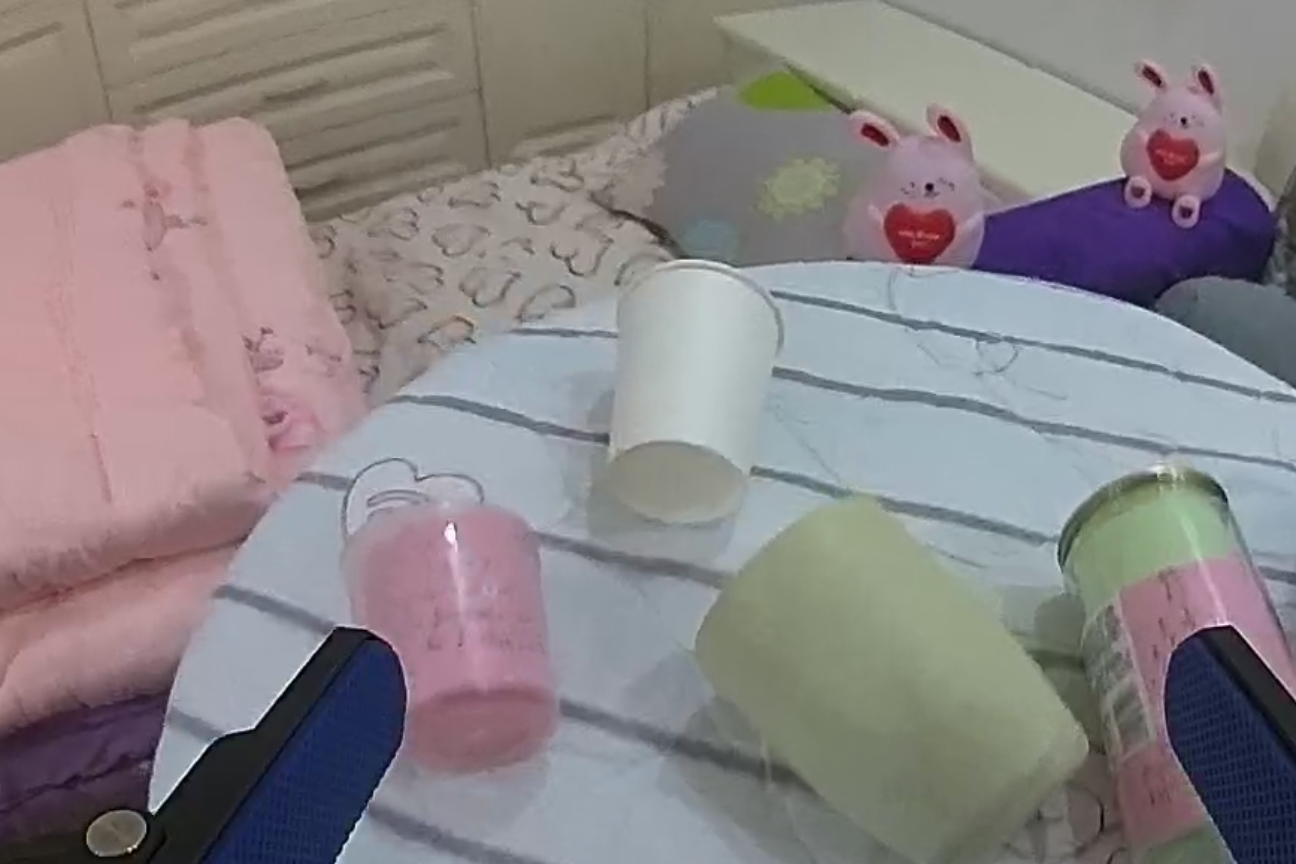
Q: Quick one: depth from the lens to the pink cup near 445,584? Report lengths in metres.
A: 0.260 metres
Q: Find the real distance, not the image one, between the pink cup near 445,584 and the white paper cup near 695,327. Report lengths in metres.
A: 0.145 metres
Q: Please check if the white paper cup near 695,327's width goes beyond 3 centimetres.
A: yes
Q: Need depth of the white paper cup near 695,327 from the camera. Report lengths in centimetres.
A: 35.9 centimetres
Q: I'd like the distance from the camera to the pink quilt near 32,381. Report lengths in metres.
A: 0.653 metres
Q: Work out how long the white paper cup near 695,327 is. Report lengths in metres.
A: 0.104 metres
